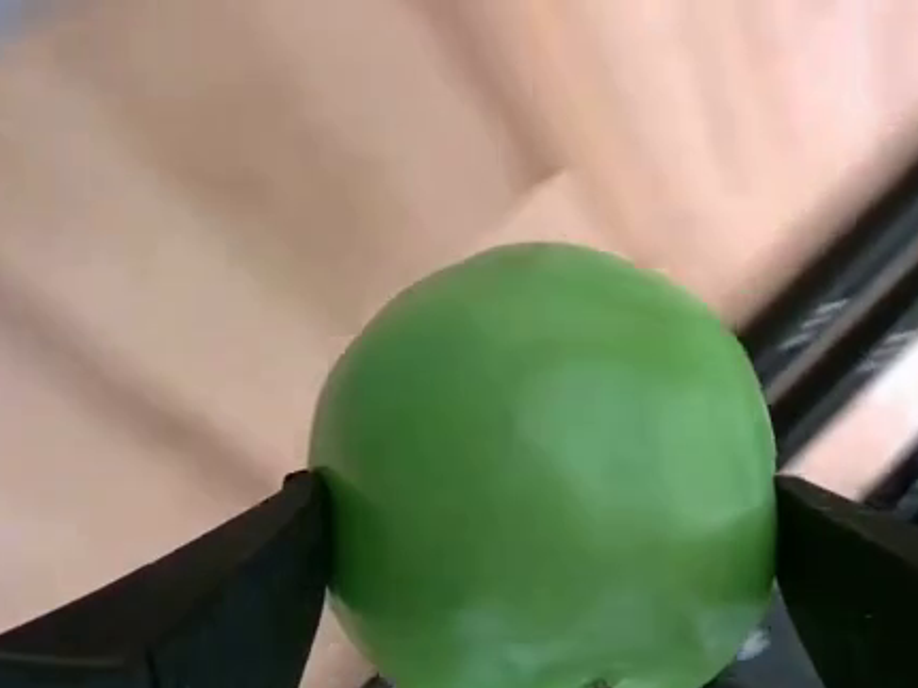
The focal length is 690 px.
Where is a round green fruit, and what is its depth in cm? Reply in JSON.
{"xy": [542, 486], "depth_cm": 8.6}
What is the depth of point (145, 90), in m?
0.16
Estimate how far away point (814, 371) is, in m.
0.33
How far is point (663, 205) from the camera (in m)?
0.25
